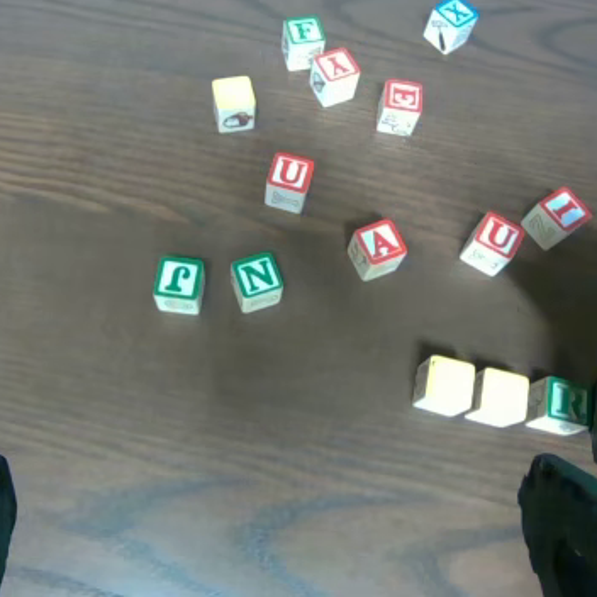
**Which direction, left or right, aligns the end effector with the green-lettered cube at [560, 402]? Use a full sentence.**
The side of the gripper that the green-lettered cube at [560, 402] is on is the right.

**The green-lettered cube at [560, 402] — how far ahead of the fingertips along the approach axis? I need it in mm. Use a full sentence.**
Along the gripper's pointing direction, the green-lettered cube at [560, 402] lies ahead of the fingertips by 217 millimetres.

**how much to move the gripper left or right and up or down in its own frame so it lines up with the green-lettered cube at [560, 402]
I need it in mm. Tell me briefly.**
Move 193 millimetres to the right and 148 millimetres down.

